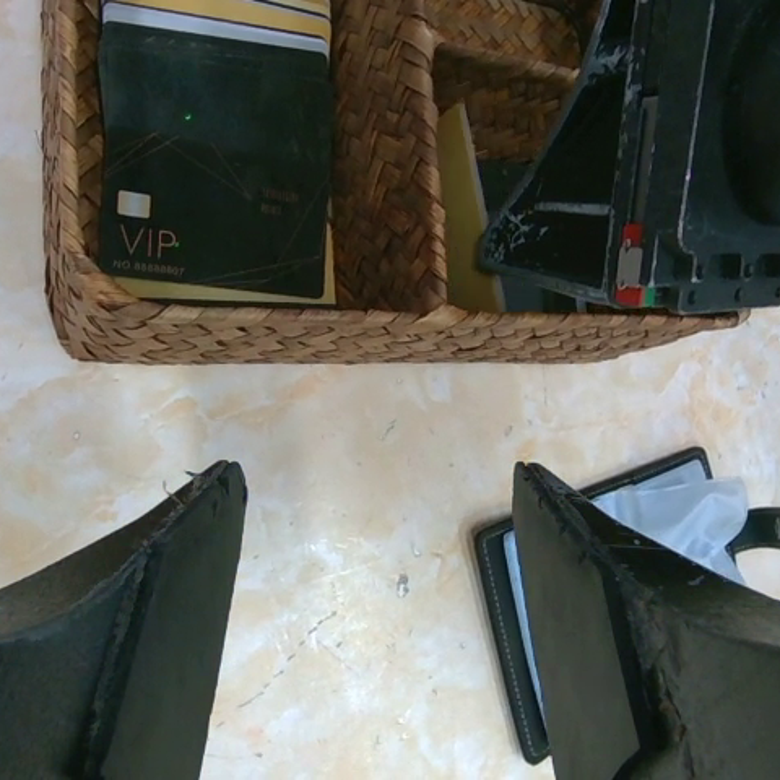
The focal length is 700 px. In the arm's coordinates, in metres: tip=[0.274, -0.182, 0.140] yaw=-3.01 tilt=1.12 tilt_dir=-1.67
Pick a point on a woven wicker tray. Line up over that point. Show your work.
Woven wicker tray: pixel (382, 275)
Spot straight below the gripper: (233, 501)
Error right in the image ≈ 0.039 m
Error up in the image ≈ 0.080 m
Image right, in the arm's axes = (cos(yaw), sin(yaw)) = (cos(-3.01), sin(-3.01)) = (-0.991, -0.131)
Image up, in the arm's axes = (-sin(yaw), cos(yaw)) = (0.131, -0.991)
Move = error right * image right + error up * image up = 0.039 * (-0.991, -0.131) + 0.080 * (0.131, -0.991) = (-0.028, -0.084) m
Goal = tip + move = (0.274, -0.182) + (-0.028, -0.084) = (0.246, -0.266) m
Length of the move = sqrt((-0.028)^2 + (-0.084)^2) = 0.089 m
Lined up before moving (within 0.02 m)? 0.089 >= 0.02, so no
